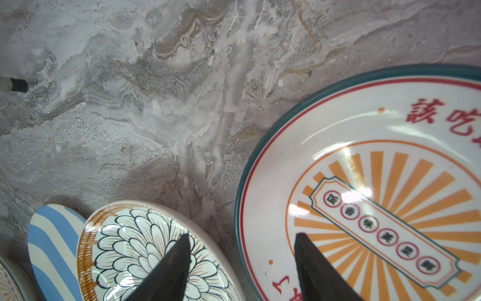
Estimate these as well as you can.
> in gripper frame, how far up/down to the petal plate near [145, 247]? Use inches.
down 3.8
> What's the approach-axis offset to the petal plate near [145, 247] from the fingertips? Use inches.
2.5
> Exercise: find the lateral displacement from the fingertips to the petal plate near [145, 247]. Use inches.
left 4.3
